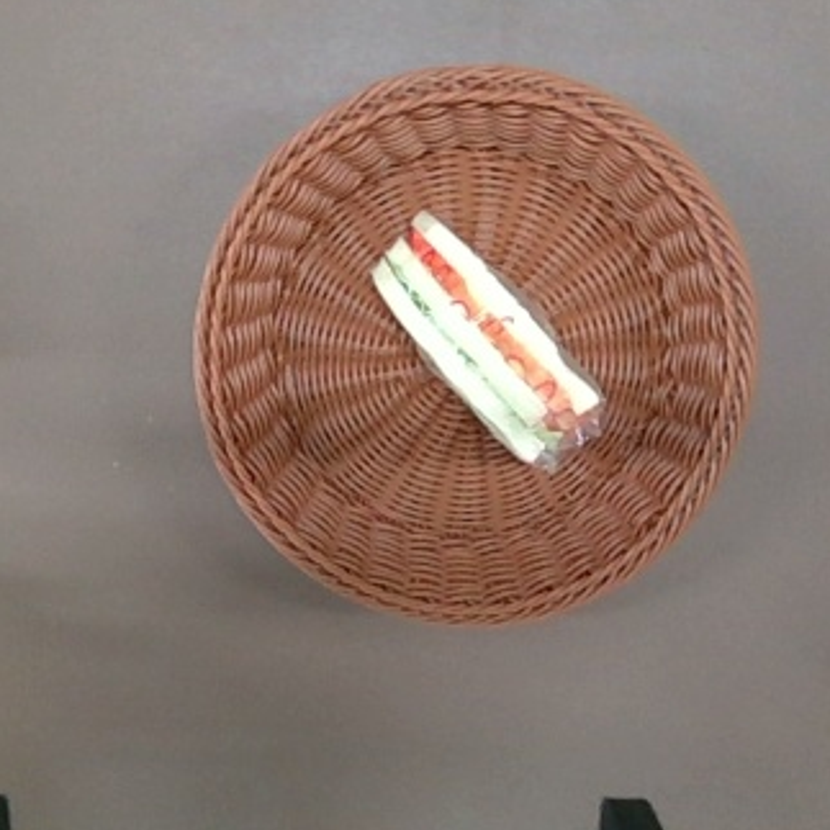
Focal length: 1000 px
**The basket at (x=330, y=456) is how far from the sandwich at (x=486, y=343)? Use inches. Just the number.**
5.6

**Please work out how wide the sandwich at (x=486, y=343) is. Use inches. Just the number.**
2.0

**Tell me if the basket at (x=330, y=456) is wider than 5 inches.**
yes

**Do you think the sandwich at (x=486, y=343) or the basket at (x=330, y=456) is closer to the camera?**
sandwich

